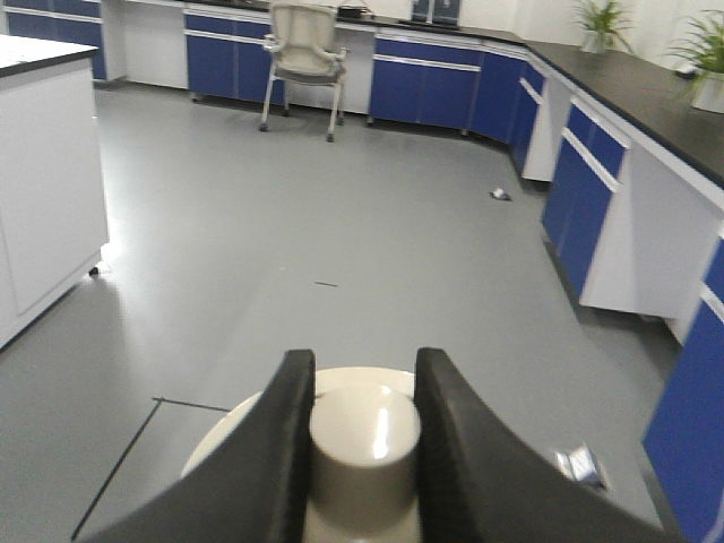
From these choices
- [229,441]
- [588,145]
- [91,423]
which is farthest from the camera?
[588,145]

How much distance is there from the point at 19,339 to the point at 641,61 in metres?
3.39

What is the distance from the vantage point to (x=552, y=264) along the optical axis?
2477 mm

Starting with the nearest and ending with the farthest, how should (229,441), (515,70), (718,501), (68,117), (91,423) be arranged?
(229,441) → (718,501) → (91,423) → (68,117) → (515,70)

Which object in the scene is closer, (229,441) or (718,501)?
(229,441)

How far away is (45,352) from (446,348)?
1204 millimetres

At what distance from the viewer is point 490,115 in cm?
409.2

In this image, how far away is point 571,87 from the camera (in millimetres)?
2445

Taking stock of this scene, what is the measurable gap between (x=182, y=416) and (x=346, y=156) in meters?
2.46

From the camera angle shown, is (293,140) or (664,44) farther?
(293,140)

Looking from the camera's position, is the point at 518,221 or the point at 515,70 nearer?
the point at 518,221

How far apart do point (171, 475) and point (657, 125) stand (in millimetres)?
1608

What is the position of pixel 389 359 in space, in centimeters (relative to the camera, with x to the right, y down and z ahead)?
(9.3, 33.0, 174.7)

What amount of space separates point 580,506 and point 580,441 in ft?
5.32

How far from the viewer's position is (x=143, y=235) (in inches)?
92.38

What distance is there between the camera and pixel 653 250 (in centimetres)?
190.1

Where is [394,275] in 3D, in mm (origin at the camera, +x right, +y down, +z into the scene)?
(138, 88, 2239)

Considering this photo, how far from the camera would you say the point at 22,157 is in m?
1.54

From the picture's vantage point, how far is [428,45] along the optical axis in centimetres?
406.8

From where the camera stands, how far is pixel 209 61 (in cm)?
437.1

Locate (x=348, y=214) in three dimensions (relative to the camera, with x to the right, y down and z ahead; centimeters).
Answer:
(-5.4, -19.4, 277.0)

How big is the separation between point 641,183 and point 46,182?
1829 mm

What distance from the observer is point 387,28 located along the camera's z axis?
4.07 m
